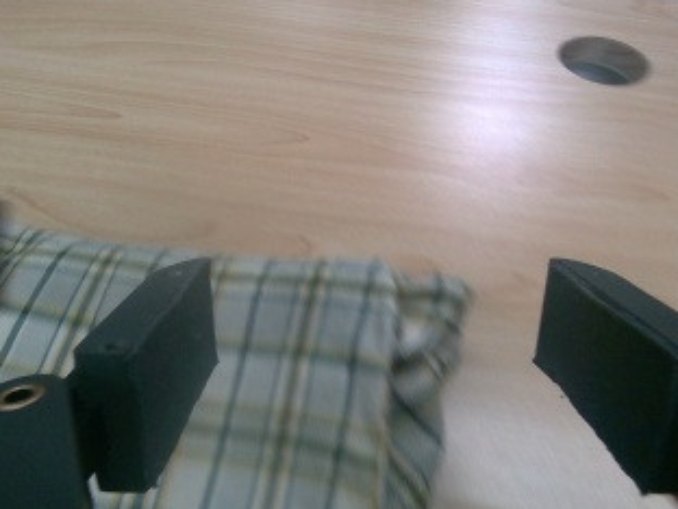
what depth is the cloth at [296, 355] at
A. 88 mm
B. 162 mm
B.
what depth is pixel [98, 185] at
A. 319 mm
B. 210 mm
B.
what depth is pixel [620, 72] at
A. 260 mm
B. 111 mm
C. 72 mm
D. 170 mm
A.
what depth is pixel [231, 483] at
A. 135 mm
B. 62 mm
A.
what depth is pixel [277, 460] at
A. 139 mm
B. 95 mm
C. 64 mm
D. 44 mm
A.
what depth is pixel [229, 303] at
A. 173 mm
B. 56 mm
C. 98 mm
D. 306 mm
A.
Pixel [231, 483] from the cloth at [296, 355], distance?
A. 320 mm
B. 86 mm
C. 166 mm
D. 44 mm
D.
